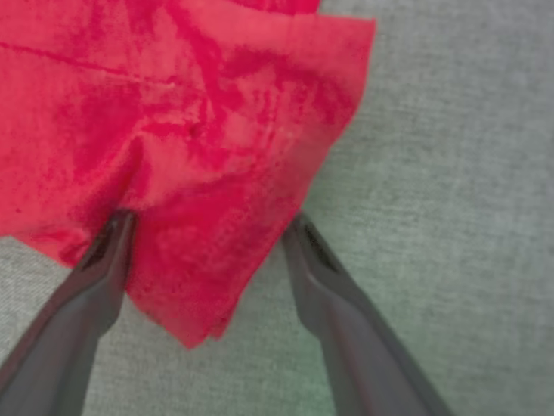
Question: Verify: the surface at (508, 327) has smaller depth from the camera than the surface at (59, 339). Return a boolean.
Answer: False

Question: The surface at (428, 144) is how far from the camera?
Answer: 104 mm.

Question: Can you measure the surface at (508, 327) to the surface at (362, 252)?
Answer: 45 mm.

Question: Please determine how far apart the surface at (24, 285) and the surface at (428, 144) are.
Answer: 116 mm.

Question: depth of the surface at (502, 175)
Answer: 108 mm.

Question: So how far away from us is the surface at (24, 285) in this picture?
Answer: 93 mm.

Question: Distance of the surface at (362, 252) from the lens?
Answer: 105 mm.

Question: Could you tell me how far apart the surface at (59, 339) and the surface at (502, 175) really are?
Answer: 113 mm.

